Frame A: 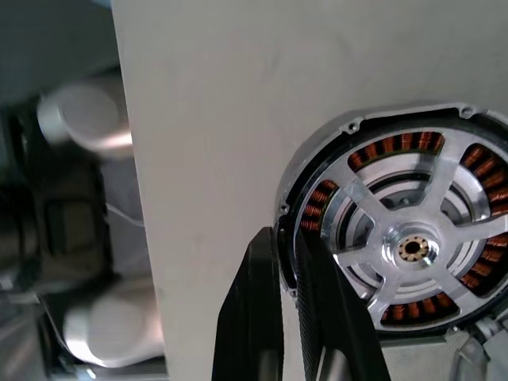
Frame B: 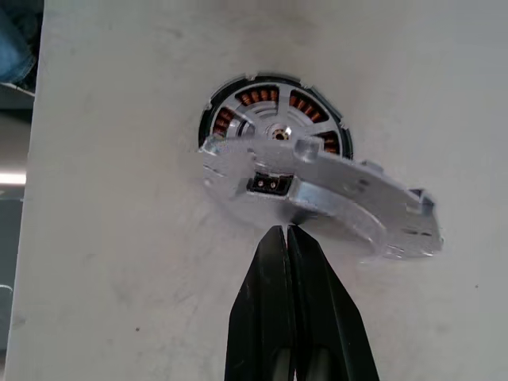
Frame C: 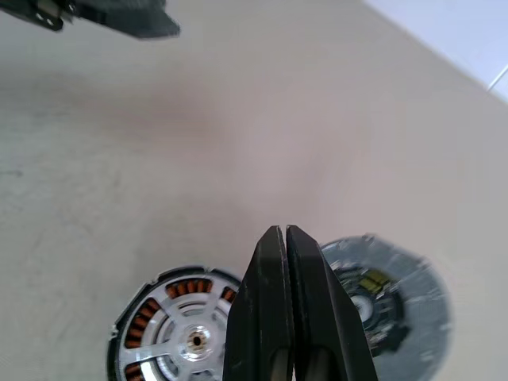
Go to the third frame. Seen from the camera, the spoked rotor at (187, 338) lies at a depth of 175 millimeters.
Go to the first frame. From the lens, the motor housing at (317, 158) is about 92 millimeters away.
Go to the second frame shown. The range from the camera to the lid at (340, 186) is 88 millimeters.
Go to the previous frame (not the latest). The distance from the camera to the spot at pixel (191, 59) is 209 millimeters.
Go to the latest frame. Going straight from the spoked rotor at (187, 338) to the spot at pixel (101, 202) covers 129 millimeters.
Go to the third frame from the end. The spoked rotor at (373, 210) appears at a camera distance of 90 millimeters.
